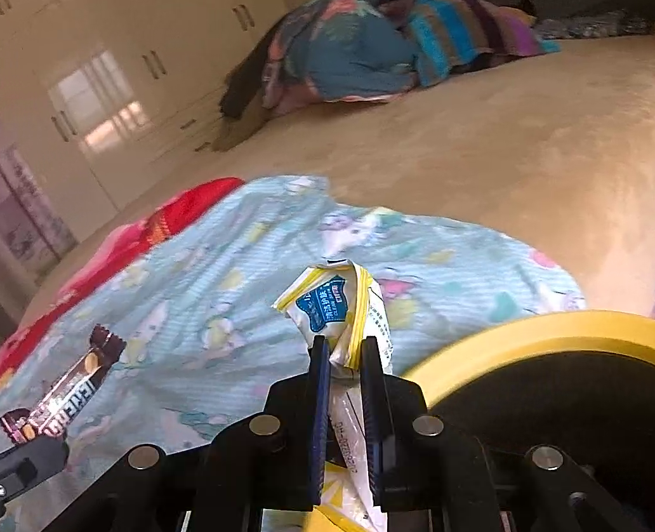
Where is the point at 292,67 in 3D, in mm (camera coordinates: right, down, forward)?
(-136, -742, 1327)

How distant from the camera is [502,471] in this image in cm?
6.6

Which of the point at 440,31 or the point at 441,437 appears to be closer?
the point at 441,437

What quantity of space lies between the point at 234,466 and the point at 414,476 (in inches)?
1.40

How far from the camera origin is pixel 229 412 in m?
0.33

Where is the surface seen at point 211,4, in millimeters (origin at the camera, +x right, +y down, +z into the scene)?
(-934, -2019, 2436)

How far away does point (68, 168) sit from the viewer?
2315 millimetres

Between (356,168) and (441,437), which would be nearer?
(441,437)

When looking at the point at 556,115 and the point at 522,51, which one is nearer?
the point at 556,115

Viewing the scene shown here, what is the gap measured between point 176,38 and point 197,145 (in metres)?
0.88

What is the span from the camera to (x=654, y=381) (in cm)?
17.1

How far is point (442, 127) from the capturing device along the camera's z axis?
0.68 m

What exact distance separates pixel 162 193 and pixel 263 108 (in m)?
0.57

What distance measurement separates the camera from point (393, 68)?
994 mm

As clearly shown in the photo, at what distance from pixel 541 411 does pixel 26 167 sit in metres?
3.12

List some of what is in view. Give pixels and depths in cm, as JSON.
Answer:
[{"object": "bed", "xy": [506, 154], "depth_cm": 48.9}, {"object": "red cloth", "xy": [157, 230], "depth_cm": 82.0}]

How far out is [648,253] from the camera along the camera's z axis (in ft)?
1.28

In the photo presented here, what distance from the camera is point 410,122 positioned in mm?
794
